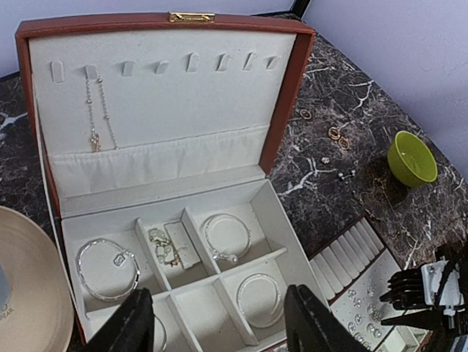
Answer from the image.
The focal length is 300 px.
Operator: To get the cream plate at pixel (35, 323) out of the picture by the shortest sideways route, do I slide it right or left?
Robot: left
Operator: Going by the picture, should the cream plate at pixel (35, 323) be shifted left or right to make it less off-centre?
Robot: right
